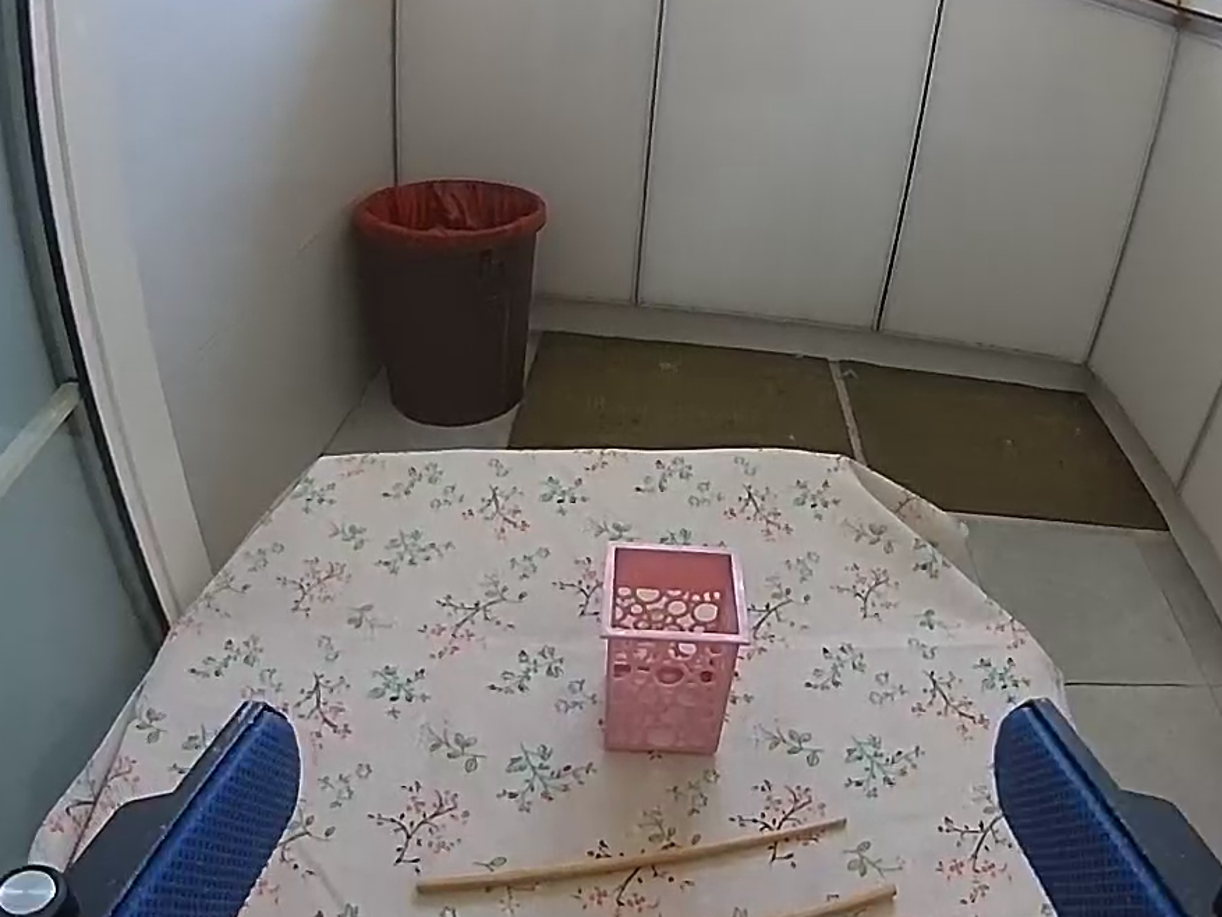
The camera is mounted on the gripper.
Based on the image, is the pink perforated plastic holder at [663, 693] less than 200 millimetres across?
(A) No
(B) Yes
Answer:
B
Ignoring horizontal offset, is the bamboo chopstick at [772, 838] down or up from the pink perforated plastic holder at [663, 693] in the frame?
(A) down
(B) up
Answer:
A
